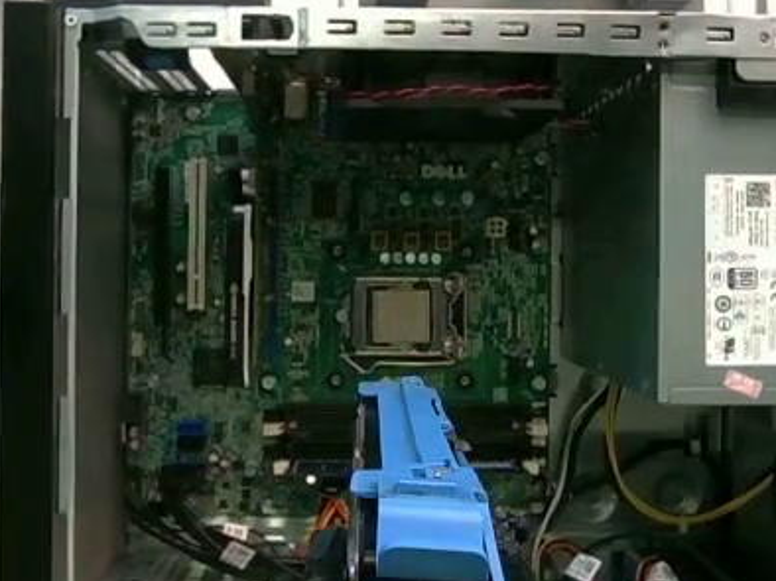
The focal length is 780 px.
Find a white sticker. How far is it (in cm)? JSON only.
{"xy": [755, 211], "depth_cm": 31.5}
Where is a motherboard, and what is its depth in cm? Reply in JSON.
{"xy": [310, 260], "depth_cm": 45.0}
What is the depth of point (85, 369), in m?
0.33
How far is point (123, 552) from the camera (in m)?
0.44
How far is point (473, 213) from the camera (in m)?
0.45
